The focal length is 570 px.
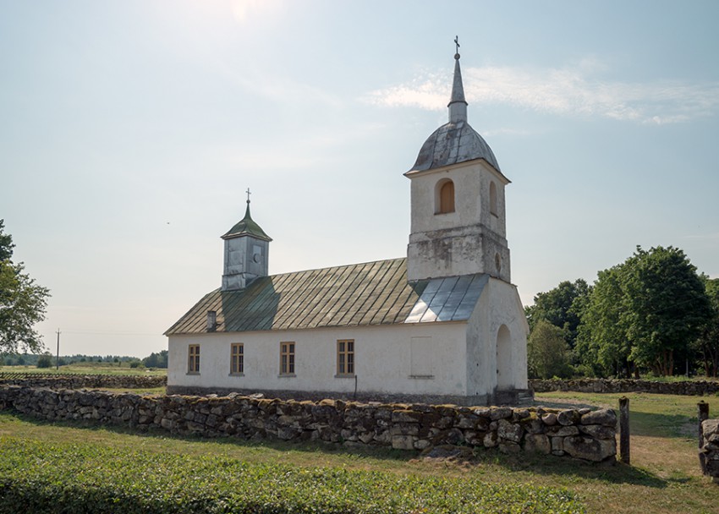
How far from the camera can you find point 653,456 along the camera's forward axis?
11.7m

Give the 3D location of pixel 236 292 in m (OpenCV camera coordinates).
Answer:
(-6.55, 1.87, 30.42)

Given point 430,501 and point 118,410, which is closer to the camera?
point 430,501

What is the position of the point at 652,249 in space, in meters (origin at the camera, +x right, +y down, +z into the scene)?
(23.22, -0.57, 45.25)

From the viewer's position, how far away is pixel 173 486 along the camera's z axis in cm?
736

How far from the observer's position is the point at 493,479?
9695mm

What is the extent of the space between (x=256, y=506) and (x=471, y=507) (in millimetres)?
2525

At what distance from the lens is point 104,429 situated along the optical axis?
16.5 metres

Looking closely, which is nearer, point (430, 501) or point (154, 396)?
point (430, 501)

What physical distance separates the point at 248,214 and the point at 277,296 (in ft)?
25.7

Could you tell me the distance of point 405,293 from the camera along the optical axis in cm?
2220

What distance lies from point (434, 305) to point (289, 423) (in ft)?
27.9

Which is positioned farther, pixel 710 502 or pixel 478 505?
pixel 710 502

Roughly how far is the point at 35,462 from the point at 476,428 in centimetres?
790

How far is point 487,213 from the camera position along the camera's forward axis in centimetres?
2244

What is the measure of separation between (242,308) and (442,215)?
1117 cm

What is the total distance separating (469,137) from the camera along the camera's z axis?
2328 cm

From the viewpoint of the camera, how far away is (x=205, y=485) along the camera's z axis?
733 centimetres

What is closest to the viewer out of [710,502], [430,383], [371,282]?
[710,502]

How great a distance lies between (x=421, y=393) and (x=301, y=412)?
287 inches

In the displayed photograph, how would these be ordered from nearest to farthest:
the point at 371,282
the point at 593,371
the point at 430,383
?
the point at 430,383 < the point at 371,282 < the point at 593,371

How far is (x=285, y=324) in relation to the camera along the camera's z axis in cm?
2412

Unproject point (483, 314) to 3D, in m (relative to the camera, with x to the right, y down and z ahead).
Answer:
(4.48, 2.10, 20.66)
